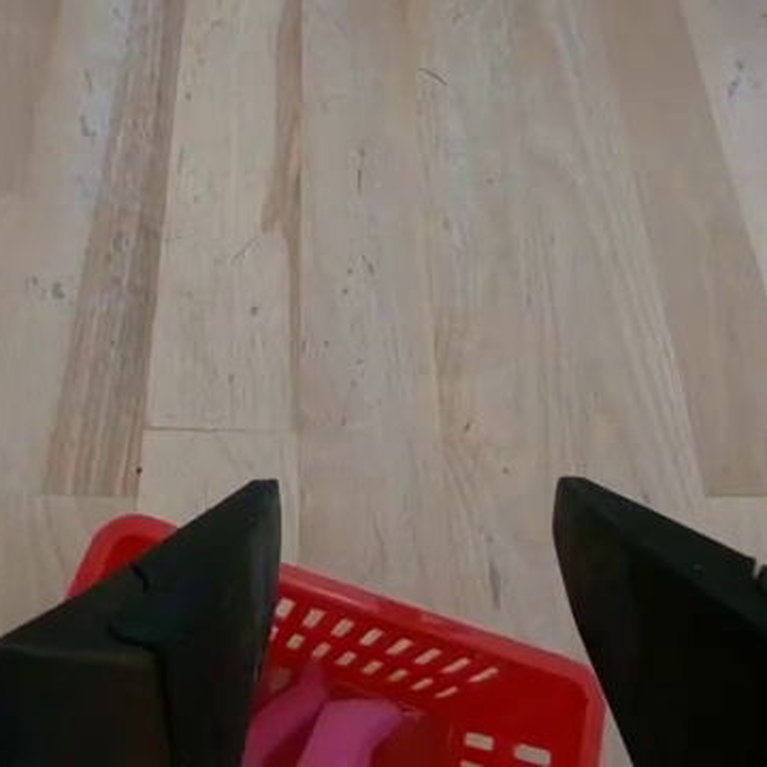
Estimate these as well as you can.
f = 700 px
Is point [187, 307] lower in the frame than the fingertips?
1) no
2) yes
1
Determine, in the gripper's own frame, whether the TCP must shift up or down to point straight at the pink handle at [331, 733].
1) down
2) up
1
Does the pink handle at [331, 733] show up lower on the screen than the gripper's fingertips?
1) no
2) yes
2
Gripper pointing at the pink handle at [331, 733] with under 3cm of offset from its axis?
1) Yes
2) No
2
